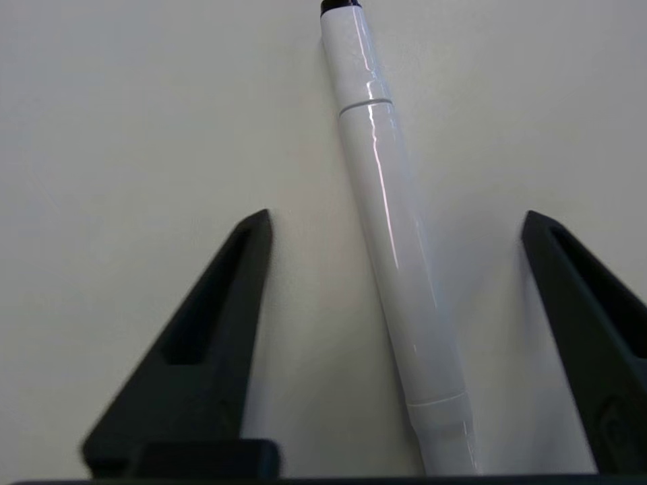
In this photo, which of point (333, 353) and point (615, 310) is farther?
point (333, 353)

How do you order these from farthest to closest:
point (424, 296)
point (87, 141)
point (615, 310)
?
1. point (87, 141)
2. point (424, 296)
3. point (615, 310)

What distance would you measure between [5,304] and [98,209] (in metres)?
0.036

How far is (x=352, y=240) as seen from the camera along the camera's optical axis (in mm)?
125

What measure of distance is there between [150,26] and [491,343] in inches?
5.59

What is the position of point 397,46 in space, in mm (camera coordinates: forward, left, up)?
(135, -24, 62)

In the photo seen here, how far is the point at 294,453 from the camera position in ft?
0.381

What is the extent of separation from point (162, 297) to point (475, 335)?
88 millimetres

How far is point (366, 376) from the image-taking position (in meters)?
0.118

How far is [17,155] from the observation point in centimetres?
13.9

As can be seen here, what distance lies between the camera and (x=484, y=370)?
116 millimetres

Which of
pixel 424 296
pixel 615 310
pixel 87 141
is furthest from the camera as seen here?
pixel 87 141

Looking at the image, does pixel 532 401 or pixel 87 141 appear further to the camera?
pixel 87 141

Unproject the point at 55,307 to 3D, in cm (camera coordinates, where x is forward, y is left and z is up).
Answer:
(12.9, 7.4, -1.8)

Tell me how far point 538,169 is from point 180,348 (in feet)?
0.353

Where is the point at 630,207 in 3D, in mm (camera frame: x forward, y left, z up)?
(120, -91, 10)

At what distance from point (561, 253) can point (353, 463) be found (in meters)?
0.076

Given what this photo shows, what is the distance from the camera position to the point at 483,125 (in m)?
0.128

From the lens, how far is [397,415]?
115 mm

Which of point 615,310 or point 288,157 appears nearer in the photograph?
point 615,310

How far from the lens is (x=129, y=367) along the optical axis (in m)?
0.124

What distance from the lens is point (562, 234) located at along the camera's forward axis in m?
0.098

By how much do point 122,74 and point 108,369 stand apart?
0.088 metres
